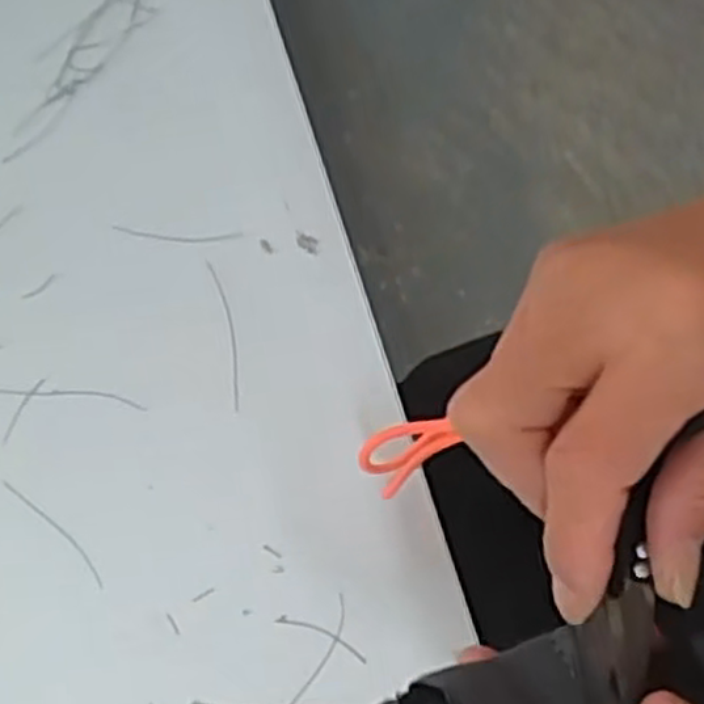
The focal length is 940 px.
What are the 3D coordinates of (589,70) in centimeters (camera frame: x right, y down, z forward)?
(31.4, -37.1, 143.4)

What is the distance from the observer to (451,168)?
1375mm

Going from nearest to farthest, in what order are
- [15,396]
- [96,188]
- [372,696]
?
[372,696], [15,396], [96,188]

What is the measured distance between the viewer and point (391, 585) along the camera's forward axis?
328 millimetres

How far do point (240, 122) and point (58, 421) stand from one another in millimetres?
147

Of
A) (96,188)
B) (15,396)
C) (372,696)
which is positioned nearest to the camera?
(372,696)

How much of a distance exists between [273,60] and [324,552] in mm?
213

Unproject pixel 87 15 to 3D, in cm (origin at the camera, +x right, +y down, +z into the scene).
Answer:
(-11.7, -14.3, 42.7)

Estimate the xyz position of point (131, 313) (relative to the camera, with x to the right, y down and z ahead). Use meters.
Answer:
(-0.087, -0.014, 0.370)

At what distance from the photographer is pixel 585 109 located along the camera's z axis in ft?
4.635

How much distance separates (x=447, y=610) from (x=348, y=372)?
9.6 centimetres

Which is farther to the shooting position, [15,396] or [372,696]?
[15,396]

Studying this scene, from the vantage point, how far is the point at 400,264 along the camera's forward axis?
1263mm

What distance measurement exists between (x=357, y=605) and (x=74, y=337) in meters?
0.151

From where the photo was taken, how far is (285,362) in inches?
14.28

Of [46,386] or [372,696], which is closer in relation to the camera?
[372,696]

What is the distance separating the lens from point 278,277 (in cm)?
38.2

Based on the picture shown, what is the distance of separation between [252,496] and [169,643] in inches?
2.44

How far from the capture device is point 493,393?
21.2 centimetres

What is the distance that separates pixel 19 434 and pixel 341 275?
140mm

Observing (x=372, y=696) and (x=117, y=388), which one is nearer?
(x=372, y=696)

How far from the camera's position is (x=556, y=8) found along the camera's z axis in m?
1.448

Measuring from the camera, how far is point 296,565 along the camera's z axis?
1.086 ft
